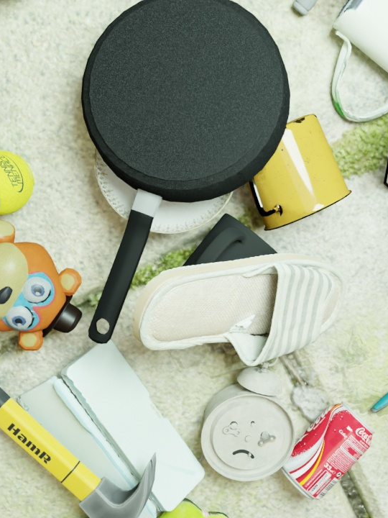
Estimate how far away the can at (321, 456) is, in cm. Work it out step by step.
Edges: (358, 418), (293, 485)
Actual size ≈ 10.7 cm
Apparent size = √((358 - 293)² + (485 - 418)²) = 93 px
Focal length ≈ 660 px
Depth = focal length · actual size / apparent size = 660 · 10.7 / 93 = 75.9 cm
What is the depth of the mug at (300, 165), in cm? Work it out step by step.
Edges: (250, 191), (333, 154)
Actual size ≈ 9.5 cm
Apparent size = √((333 - 250)² + (191 - 154)²) = 91 px
Depth = focal length · actual size / apparent size = 660 · 9.5 / 91 = 68.9 cm
